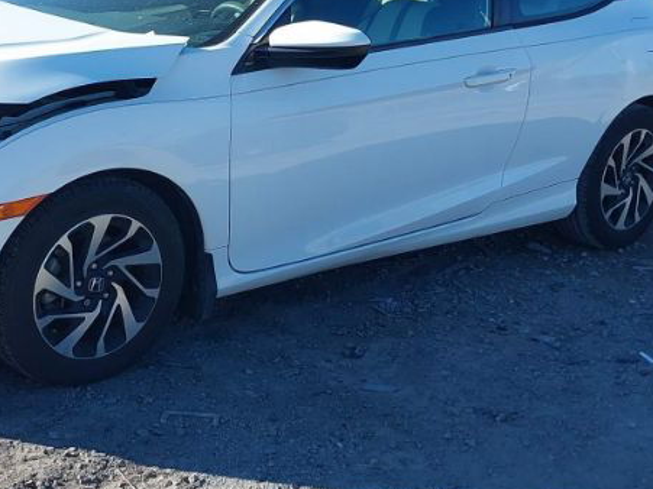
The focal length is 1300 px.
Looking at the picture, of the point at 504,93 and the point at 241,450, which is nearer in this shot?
the point at 241,450

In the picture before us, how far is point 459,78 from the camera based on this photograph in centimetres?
526

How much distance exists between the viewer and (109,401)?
4.30 metres

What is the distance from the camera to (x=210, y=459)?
4044 mm

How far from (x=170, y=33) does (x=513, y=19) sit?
1706 mm

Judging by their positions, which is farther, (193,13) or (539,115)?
(539,115)

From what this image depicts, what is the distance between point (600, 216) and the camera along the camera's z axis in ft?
20.3

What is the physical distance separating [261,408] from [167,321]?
17.7 inches

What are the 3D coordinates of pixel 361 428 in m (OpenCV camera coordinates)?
(0.11, 0.60, 4.34)

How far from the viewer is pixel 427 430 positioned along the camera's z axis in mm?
4390

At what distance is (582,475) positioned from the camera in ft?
13.9

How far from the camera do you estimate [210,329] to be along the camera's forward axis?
4.97 m

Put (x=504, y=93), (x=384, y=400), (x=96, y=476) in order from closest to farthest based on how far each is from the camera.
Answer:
(x=96, y=476) < (x=384, y=400) < (x=504, y=93)

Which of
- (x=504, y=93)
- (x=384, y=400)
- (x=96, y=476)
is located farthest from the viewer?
(x=504, y=93)

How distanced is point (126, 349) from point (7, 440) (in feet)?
1.82

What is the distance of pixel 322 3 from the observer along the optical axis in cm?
491

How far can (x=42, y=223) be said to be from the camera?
158 inches

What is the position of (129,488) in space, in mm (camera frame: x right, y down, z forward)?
(-579, 714, 3833)

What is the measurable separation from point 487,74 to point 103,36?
5.63 feet

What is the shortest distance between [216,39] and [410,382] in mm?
1404

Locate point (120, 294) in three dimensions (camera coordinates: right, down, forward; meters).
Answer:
(-0.68, 0.17, 4.30)

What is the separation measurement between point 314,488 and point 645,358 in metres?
1.76

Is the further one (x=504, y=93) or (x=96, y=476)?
(x=504, y=93)
